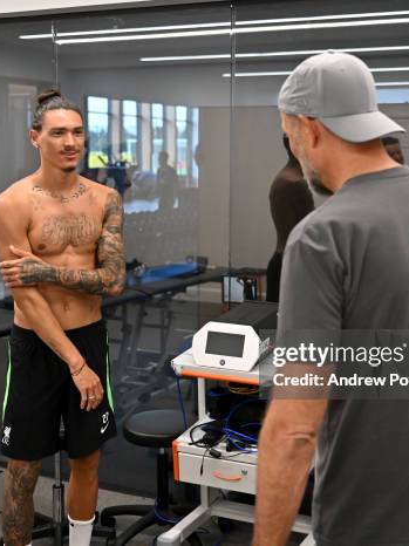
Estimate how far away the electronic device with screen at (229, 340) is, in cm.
281.2
